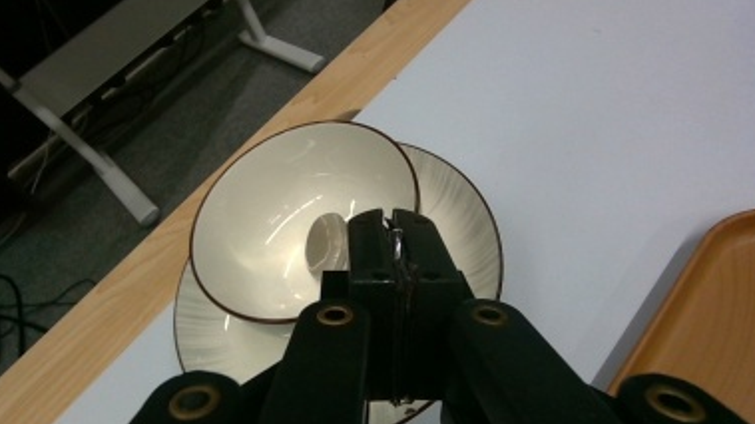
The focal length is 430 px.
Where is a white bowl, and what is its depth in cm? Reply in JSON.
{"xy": [327, 168], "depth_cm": 23.7}
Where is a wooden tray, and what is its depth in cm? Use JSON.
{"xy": [702, 345], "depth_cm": 18.1}
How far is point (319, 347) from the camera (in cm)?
6.7
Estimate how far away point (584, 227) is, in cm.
22.9
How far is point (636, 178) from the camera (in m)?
0.235
